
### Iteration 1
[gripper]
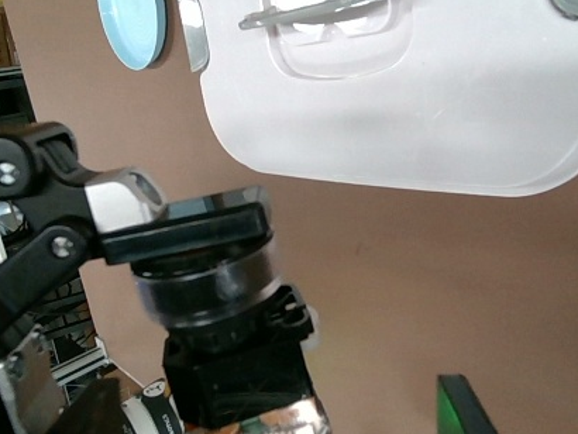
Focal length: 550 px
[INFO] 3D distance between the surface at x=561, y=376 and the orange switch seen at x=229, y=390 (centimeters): 42.6
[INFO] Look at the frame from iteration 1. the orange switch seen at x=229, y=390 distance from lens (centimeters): 13.3
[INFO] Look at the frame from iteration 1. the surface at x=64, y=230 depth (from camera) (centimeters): 13.0

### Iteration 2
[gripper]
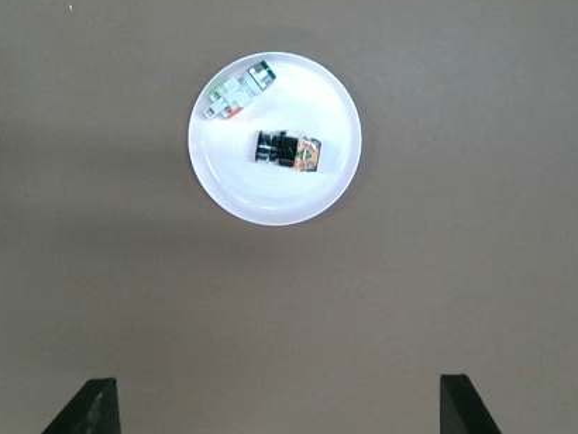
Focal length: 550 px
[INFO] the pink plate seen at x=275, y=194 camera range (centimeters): 60.4
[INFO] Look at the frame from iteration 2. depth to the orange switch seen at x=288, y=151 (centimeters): 57.7
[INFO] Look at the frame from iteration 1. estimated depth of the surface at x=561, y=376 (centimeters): 46.5
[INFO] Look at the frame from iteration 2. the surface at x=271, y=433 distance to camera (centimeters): 66.5
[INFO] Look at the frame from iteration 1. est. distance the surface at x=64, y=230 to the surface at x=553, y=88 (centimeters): 21.7
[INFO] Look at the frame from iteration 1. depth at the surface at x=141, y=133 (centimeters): 93.7
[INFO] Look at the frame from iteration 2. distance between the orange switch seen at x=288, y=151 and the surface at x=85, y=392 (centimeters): 44.8
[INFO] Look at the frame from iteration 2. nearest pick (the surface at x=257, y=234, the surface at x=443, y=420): surface at x=443, y=420
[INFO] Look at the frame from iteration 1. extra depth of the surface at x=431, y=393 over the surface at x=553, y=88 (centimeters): 35.3
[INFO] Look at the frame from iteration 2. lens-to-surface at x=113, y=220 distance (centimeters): 61.8
